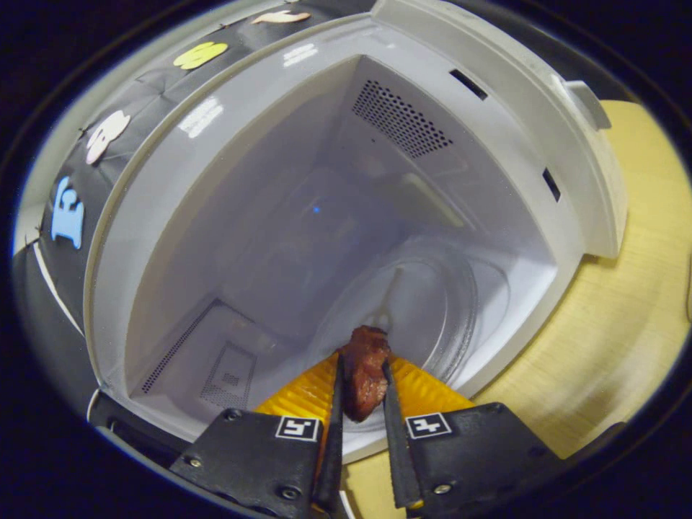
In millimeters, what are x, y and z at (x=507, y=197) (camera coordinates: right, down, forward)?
(85, -38, 96)

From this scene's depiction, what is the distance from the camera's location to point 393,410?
0.072 meters

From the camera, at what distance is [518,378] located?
0.115 metres

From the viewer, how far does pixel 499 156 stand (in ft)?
0.260

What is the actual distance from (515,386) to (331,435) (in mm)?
150

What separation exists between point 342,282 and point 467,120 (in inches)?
11.24

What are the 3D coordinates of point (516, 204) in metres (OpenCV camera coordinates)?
(0.090, -0.034, 0.094)

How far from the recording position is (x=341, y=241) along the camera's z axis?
0.311 meters

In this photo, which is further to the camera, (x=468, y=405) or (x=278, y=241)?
(x=278, y=241)

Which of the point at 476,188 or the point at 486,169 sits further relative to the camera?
the point at 476,188

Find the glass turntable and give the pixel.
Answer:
[427,303]

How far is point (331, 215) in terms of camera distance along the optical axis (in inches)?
11.71

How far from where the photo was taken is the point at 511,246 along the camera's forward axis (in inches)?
5.22

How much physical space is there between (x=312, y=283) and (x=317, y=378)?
0.737 ft

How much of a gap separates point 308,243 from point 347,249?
5.4cm

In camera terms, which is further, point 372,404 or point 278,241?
point 278,241

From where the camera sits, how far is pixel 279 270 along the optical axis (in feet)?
1.005

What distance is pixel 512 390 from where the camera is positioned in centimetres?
11.1
